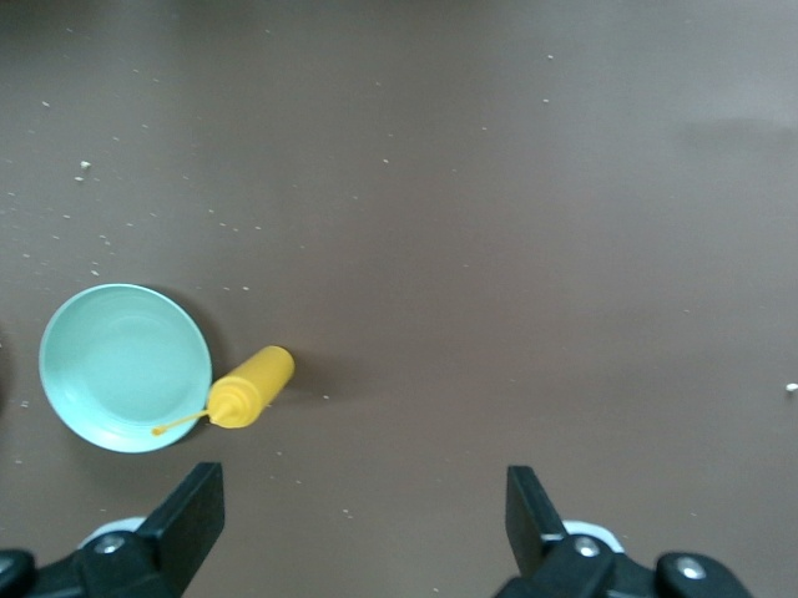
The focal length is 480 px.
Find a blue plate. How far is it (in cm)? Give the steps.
Pixel: (122, 355)
Edges: (103, 447), (145, 290)
Size in pixels = sqrt((145 - 103)^2 + (447 - 290)^2) = 163 px
Real size: about 19.4 cm
Depth = focal length * real size / size in pixels = 480 * 19.4 / 163 = 57.1 cm
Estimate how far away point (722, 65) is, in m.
0.513
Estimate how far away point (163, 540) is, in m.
0.112
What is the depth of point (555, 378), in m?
0.559
